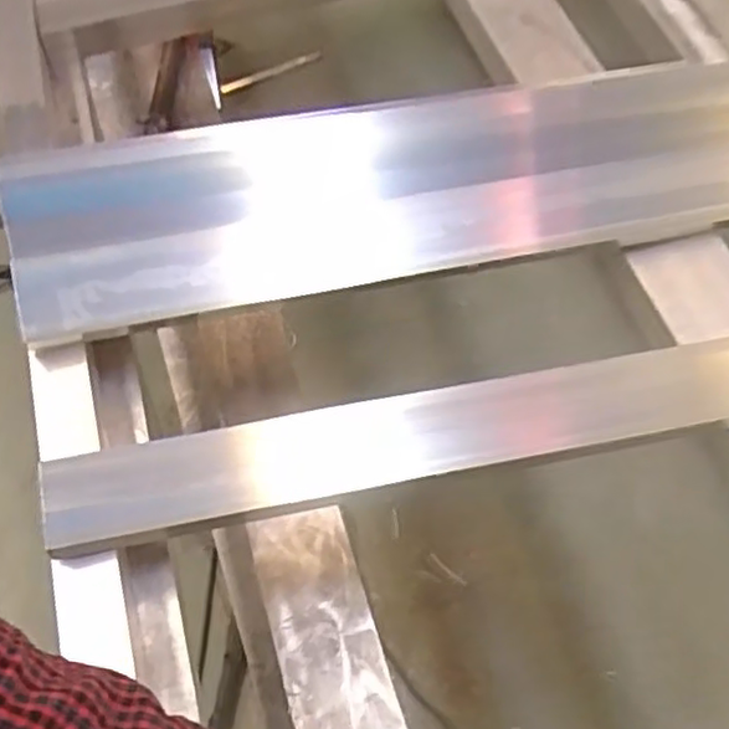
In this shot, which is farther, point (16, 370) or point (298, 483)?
point (16, 370)

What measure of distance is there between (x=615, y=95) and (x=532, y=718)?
967mm

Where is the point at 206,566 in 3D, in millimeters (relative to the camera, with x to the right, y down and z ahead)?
(-291, 376, 1402)

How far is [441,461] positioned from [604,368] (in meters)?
0.171

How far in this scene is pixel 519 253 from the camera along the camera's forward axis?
0.788 metres

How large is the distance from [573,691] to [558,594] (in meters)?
0.171

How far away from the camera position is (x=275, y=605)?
0.762m

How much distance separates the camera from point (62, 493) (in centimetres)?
59.3

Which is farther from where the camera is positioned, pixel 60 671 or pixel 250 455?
pixel 250 455

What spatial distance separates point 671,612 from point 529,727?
315 mm

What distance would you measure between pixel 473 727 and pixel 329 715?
2.313ft

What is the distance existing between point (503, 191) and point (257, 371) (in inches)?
12.93

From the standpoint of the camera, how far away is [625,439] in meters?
0.671

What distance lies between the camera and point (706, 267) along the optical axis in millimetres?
807

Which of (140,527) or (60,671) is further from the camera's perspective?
(140,527)

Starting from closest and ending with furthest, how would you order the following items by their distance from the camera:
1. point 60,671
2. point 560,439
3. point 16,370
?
1. point 60,671
2. point 560,439
3. point 16,370

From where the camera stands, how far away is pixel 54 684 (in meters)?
0.374

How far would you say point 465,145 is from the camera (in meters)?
0.824

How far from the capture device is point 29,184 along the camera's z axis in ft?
2.426

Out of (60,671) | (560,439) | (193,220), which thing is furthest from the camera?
(193,220)

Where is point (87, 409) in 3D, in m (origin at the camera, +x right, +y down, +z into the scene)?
(-0.260, 0.046, 0.730)

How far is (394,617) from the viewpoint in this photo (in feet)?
4.474

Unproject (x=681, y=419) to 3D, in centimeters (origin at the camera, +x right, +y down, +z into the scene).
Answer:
(25.7, 5.2, 68.0)
